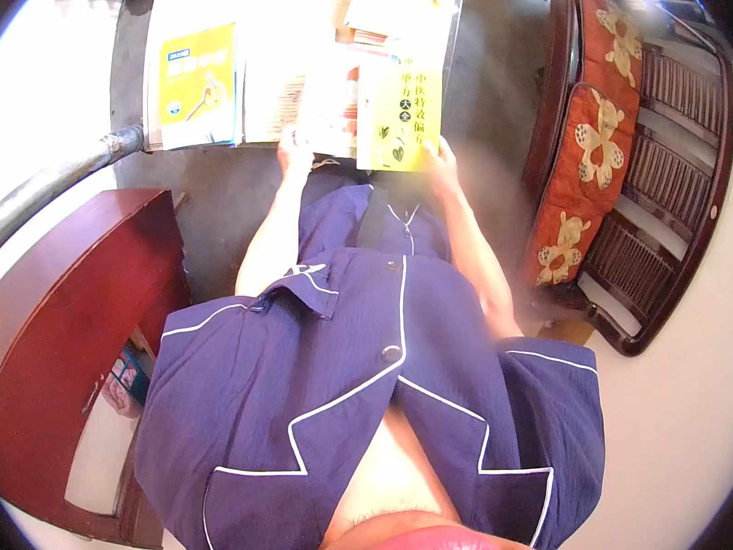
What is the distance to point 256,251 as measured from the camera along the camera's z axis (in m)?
0.398

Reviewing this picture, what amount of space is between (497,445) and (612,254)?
1.392 m

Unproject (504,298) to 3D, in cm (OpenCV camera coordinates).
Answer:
(20.6, 3.5, 38.4)

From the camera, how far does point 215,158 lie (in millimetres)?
1162

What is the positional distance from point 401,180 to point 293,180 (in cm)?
30.8

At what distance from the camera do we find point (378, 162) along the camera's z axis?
557 mm

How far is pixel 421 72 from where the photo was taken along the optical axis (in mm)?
470

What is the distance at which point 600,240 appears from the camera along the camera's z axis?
1022 millimetres

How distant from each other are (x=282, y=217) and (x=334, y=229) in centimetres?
9.0

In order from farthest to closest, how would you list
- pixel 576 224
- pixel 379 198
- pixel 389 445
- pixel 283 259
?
pixel 576 224
pixel 379 198
pixel 283 259
pixel 389 445

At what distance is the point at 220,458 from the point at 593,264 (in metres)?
1.553

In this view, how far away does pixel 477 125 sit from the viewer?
3.510 ft

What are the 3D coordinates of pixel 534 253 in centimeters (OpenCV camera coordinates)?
(75.4, -9.5, 110.0)

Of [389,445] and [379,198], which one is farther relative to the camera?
[379,198]

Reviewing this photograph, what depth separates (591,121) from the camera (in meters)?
0.685

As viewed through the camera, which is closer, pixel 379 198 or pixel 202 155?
pixel 379 198

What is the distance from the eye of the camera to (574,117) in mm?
711

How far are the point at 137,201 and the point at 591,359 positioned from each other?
1.646m

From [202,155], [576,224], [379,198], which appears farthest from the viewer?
[202,155]

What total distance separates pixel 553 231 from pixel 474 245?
2.927ft

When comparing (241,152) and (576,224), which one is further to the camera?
(241,152)

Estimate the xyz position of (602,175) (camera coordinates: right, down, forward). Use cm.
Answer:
(101.9, -41.8, 83.0)

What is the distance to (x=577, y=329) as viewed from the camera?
1.196 metres
